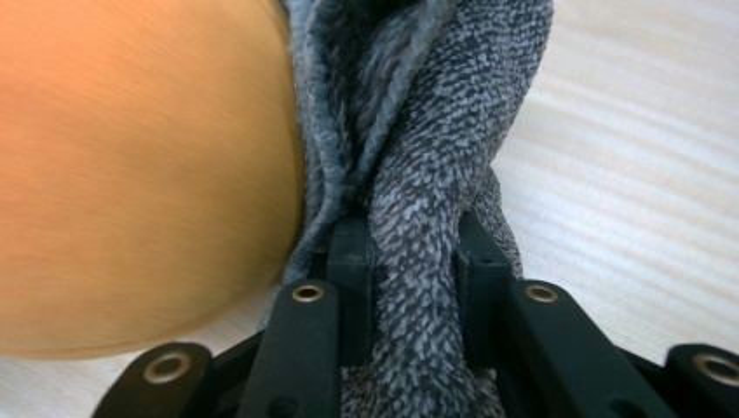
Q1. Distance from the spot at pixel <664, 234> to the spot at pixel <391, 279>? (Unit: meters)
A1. Approx. 0.130 meters

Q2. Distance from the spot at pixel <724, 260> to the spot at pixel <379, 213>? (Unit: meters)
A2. Approx. 0.145 meters

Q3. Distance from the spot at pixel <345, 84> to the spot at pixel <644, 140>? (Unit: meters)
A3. Approx. 0.146 meters

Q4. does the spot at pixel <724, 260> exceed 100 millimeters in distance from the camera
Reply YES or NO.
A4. YES

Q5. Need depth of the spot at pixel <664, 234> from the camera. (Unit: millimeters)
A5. Approx. 145 millimeters

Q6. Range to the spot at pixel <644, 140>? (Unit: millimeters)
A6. Approx. 161 millimeters

